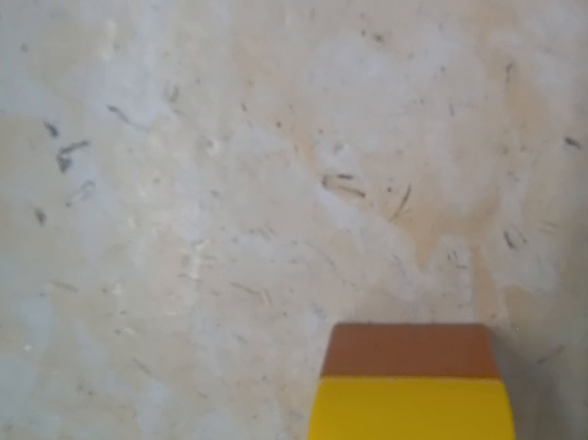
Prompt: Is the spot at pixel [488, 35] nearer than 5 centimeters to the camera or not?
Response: Nope

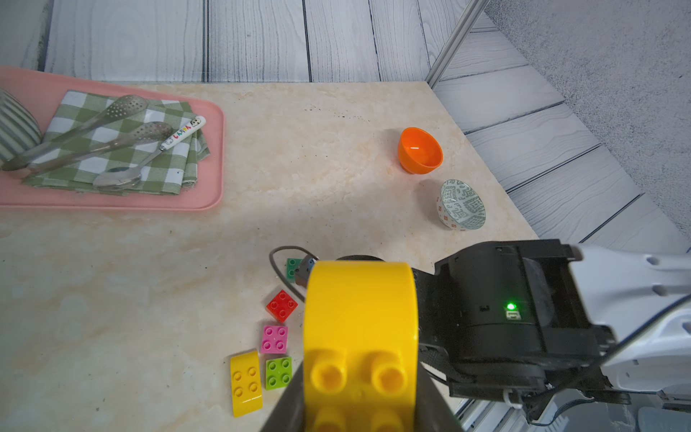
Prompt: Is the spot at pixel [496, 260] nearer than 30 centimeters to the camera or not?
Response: Yep

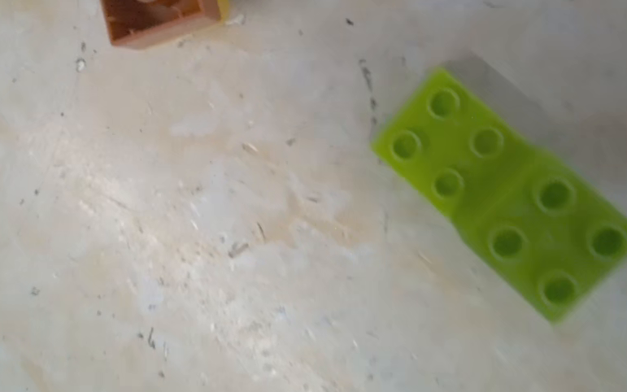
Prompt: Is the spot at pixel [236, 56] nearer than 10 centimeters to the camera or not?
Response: Nope

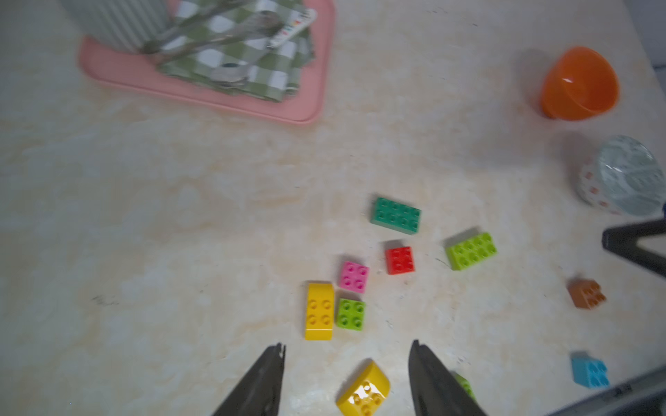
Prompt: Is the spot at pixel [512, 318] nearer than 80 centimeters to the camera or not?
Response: Yep

